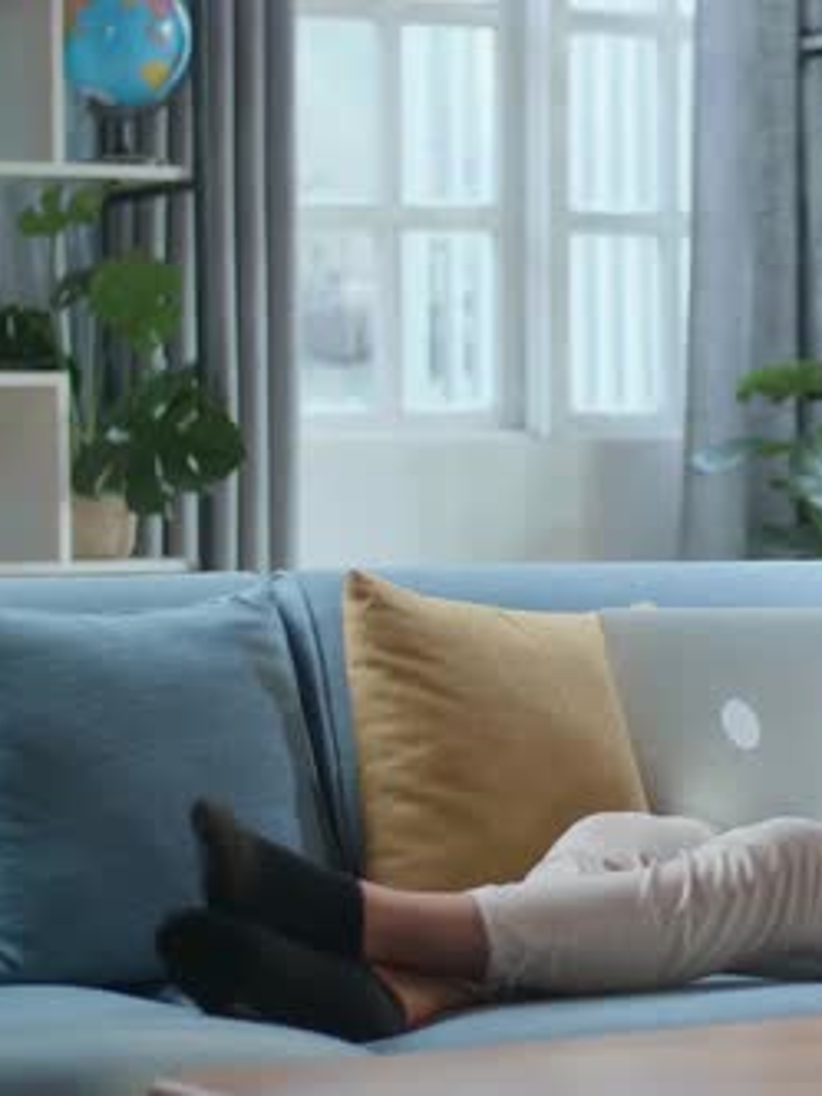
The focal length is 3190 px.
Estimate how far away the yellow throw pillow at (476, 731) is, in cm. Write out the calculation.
Opposite edges: (466, 600), (466, 889)
Actual span ≈ 27.5 cm
Apparent span = 889 − 600 = 289 px
Distance from the camera = focal length × actual span / apparent span = 3190 × 27.5 / 289 = 303.5 cm
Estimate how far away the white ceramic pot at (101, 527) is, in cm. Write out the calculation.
Opposite edges: (72, 527), (136, 527)
Actual span ≈ 10.2 cm
Apparent span = 136 − 72 = 64 px
Distance from the camera = focal length × actual span / apparent span = 3190 × 10.2 / 64 = 508.4 cm
